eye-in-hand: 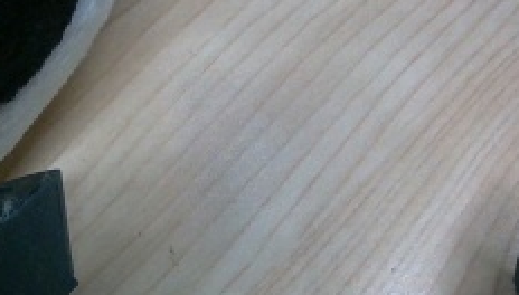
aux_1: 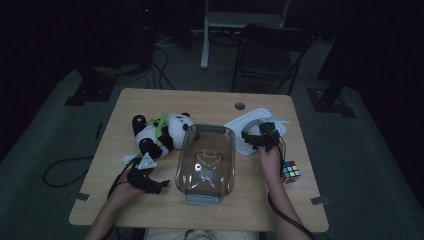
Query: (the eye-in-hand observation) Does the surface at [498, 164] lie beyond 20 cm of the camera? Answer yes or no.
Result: no
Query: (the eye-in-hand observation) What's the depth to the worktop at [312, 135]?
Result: Roughly 11.2 cm from the viewpoint.
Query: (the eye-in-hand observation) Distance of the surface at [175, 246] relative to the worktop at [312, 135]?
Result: About 4.0 cm, straight-line.
